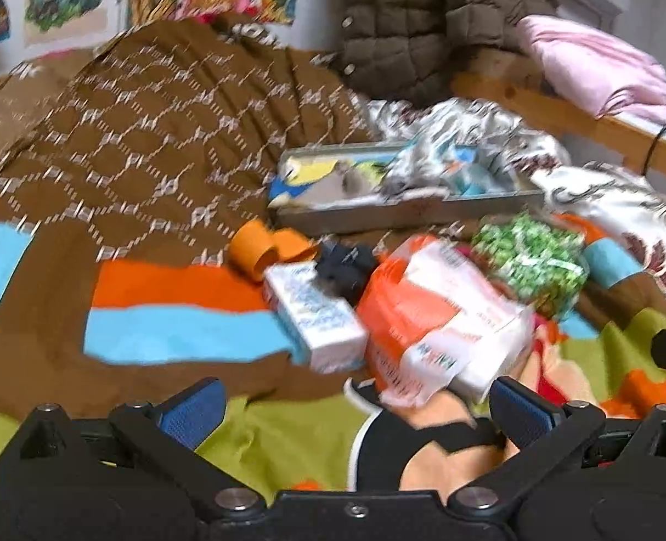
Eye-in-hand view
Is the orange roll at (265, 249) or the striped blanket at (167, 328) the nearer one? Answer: The closer one is the striped blanket.
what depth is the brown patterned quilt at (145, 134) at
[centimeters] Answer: The camera is 51.8 cm from the brown patterned quilt at (145, 134).
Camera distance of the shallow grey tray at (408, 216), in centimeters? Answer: 45.8 cm, roughly.
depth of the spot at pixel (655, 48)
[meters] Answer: Its depth is about 1.696 m.
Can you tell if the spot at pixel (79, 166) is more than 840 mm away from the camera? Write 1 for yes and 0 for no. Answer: 0
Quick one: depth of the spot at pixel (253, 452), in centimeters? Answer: Roughly 20.0 cm.
